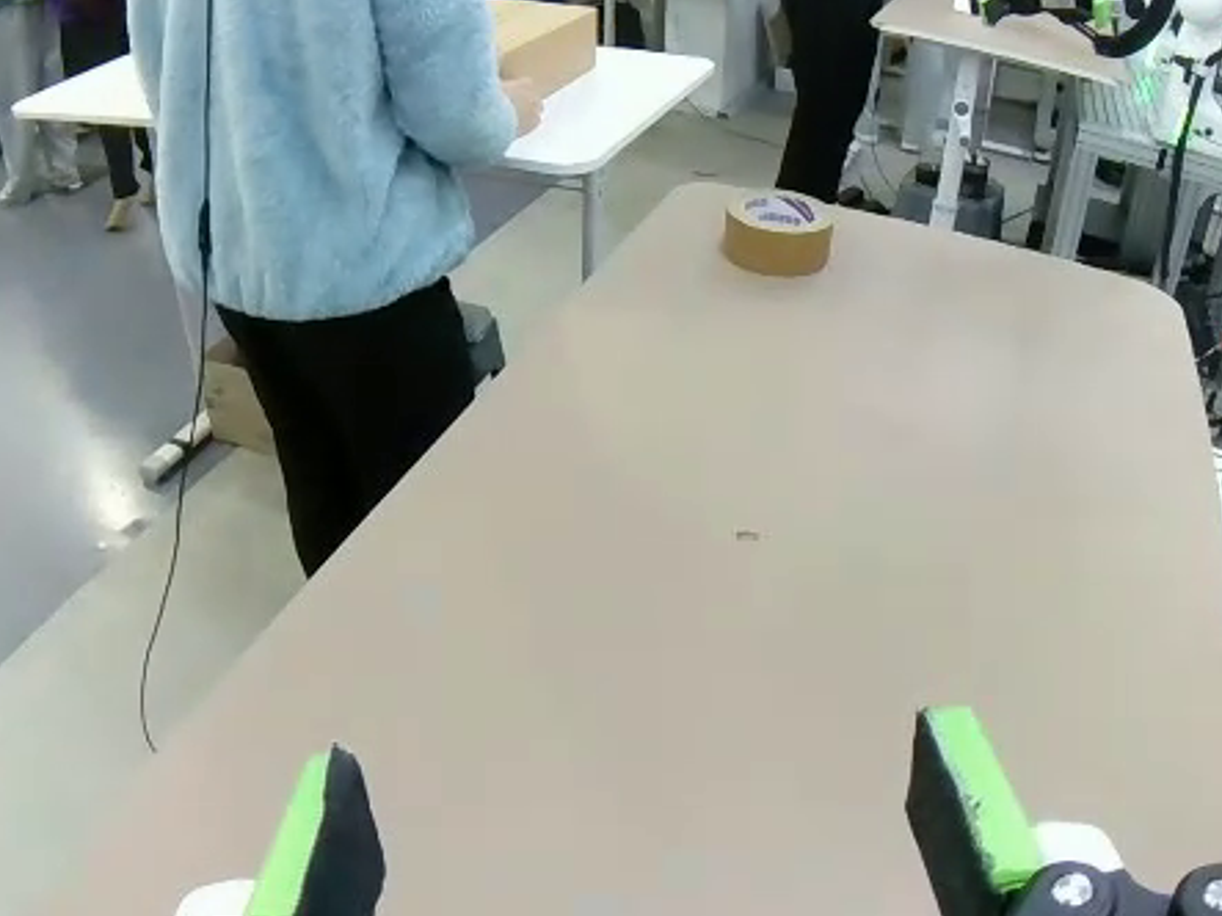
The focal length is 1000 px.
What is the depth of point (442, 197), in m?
0.949
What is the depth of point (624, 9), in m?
3.878
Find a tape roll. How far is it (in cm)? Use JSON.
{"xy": [779, 233], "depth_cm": 92.6}
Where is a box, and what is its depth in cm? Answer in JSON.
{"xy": [547, 40], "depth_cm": 136.9}
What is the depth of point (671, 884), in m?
0.458
